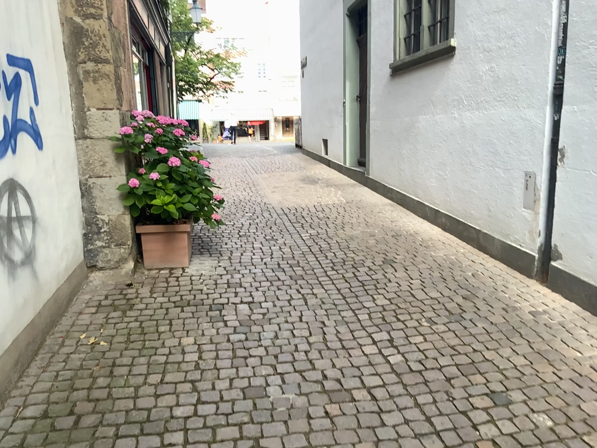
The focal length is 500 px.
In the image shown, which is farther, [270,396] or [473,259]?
[473,259]

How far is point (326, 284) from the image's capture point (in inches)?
155

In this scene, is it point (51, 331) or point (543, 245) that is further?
point (543, 245)

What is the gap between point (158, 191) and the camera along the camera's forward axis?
397 cm

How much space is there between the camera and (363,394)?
2482mm

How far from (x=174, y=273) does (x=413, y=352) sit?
2190 mm

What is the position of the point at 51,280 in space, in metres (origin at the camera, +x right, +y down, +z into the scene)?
(-1.53, 0.35, 3.14)

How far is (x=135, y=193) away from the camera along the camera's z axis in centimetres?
397

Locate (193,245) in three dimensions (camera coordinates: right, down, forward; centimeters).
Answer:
(-100, 21, 496)

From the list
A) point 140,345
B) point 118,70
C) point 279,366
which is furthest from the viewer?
point 118,70

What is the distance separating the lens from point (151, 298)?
12.0 ft

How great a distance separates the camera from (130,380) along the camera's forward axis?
2.59 m

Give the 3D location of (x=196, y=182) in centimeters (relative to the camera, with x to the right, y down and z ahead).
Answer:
(-83, -36, 423)

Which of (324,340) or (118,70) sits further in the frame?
(118,70)

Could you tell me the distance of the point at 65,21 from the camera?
3.58 meters

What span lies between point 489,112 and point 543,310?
1.86 metres

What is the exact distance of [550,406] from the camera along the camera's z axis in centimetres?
231

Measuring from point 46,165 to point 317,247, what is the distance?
2.57 m

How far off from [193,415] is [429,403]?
1118 millimetres

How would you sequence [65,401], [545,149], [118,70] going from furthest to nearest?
[118,70] > [545,149] > [65,401]

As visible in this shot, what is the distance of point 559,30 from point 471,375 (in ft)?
7.90

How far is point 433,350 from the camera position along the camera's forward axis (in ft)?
9.43

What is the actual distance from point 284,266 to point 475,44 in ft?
8.71
